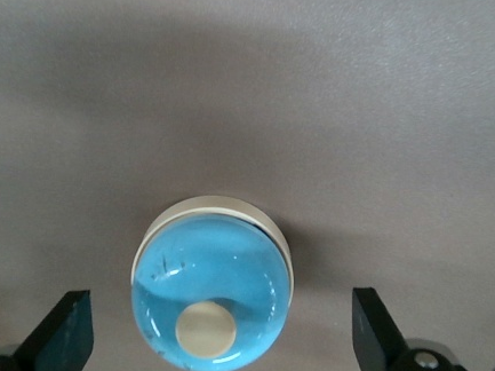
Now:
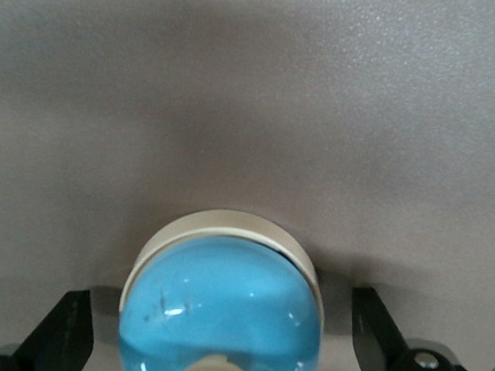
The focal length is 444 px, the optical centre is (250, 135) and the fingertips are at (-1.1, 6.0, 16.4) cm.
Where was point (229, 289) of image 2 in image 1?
[216, 253]
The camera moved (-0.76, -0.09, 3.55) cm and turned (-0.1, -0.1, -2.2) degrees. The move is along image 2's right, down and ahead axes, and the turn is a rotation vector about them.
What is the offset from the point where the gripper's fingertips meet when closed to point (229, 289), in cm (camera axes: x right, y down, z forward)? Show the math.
In image 1: (216, 253)
Lens distortion: small
Without the rotation = (216, 253) rotated by (0.1, 0.1, 2.2) degrees = (212, 251)
Disparity in y = 251 - 289 = -38 px
Pixels from centre = 251 - 135 = 116 px
Depth = (focal length × move down - pixels from centre × move ahead) / disparity = (444 × (-0.09) - 116 × 3.55) / (-38) = (-39.96 - 411.8) / (-38) = -451.76 / (-38) = 11.9 cm
Right of the camera = (x - centre x) × depth / focal length = (229 - 250) × 11.9 / 444 = -0.6 cm
Down from the camera = (y - centre y) × depth / focal length = (289 - 135) × 11.9 / 444 = 4.1 cm
From the fingertips = (right, down, depth) - fingertips = (-0.6, 4.1, 11.9) - (-1.1, 6.0, 16.4) = (0.5, -1.9, -4.5) cm
Between the fingers? no
